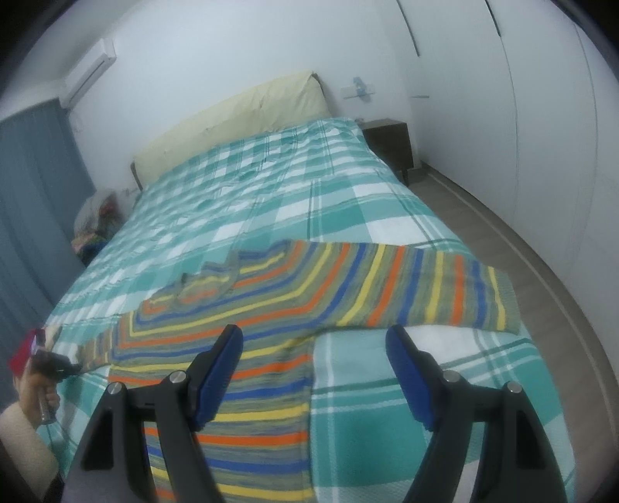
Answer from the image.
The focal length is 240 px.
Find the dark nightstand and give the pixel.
[390, 143]
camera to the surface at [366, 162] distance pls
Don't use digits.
twenty-seven inches
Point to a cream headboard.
[232, 116]
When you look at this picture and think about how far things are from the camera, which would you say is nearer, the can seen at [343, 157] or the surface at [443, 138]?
can't see any can
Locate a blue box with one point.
no blue box visible
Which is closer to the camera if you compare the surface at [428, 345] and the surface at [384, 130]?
the surface at [428, 345]
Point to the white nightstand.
can't see any white nightstand
